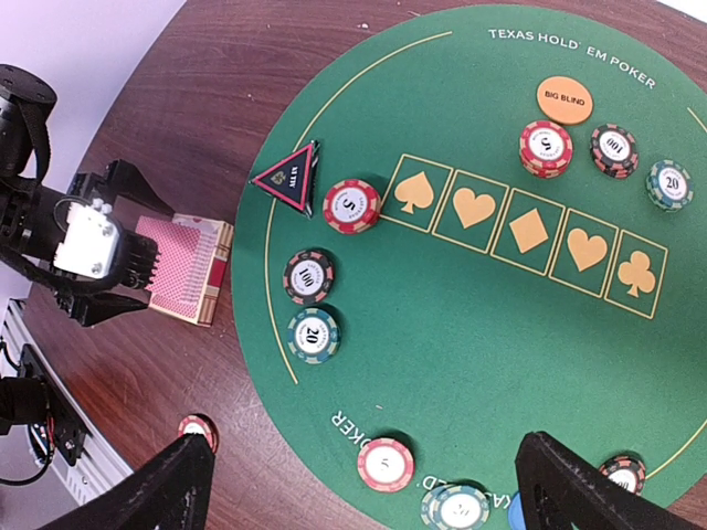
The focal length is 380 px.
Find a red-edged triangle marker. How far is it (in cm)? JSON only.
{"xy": [288, 181], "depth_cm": 30.2}
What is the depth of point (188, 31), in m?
0.434
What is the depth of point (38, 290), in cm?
41.2
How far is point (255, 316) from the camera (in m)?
0.295
